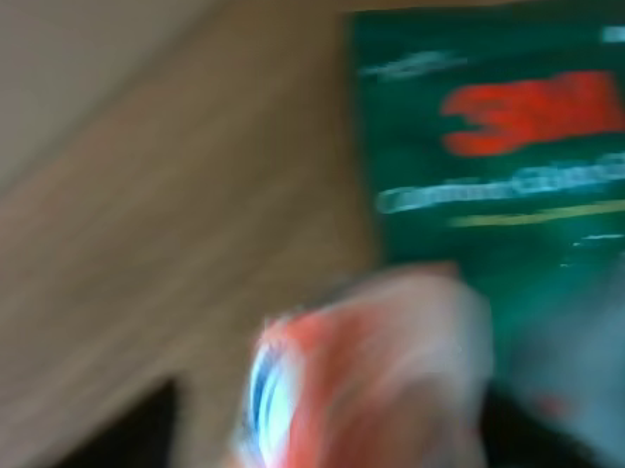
(1) Distance the end effector must still advance to come level with the dark green printed pouch at (562, 177)?
Solution: 8.6 cm ahead.
(2) For pointing straight at the dark green printed pouch at (562, 177), is the needed shift up or down in the camera frame?
Solution: In the picture, up.
(3) Is the dark green printed pouch at (562, 177) right of the gripper or left of it?
Solution: Should be right.
